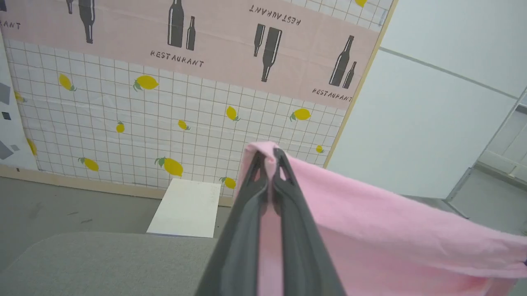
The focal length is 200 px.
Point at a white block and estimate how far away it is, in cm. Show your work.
Position in the image: (185, 209)
Edges: (159, 205), (216, 213)
Size in pixels = √((216 - 159)² + (213 - 205)²) = 58 px
Physical size ≈ 22.1 cm
Depth = focal length × physical size / size in pixels = 200 × 22.1 / 58 = 76.2 cm
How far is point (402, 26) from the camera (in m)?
0.866
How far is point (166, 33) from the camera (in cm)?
64.3
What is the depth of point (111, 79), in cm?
68.9
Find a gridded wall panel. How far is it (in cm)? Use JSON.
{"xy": [123, 106], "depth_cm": 73.9}
